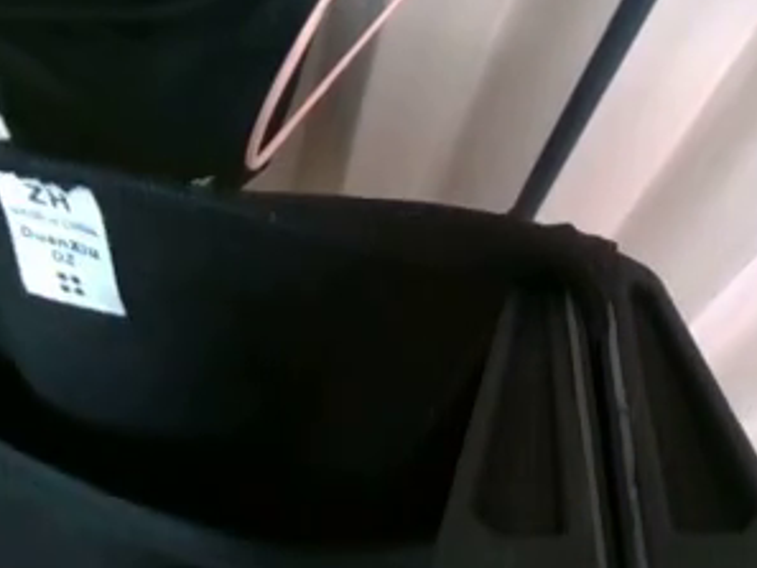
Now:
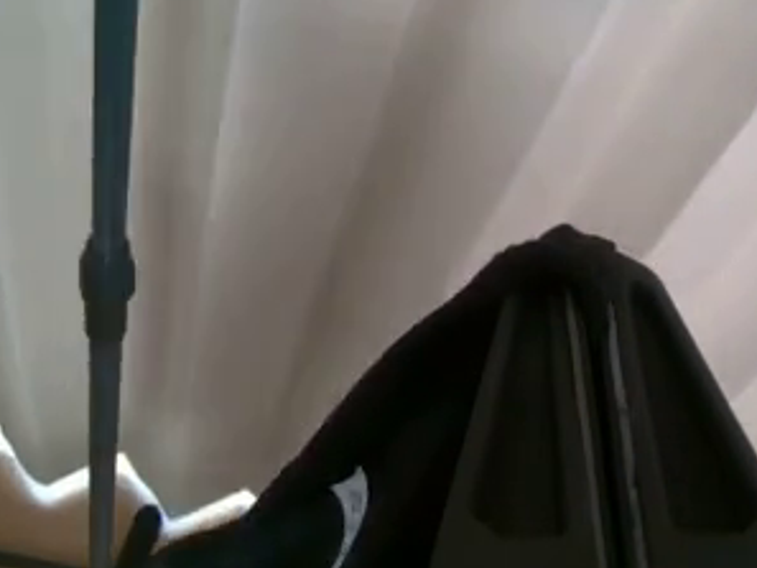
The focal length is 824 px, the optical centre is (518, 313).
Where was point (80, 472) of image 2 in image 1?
hidden
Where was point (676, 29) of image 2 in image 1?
out of view
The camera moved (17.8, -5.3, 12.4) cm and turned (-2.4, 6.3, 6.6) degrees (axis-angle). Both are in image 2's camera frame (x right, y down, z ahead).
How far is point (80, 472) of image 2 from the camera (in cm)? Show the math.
Match in image 1: hidden, so can't triangulate
Depth by eye: about 114.4 cm
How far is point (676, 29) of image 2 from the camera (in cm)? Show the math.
Match in image 1: out of view, so can't triangulate
Depth by eye: about 56.8 cm
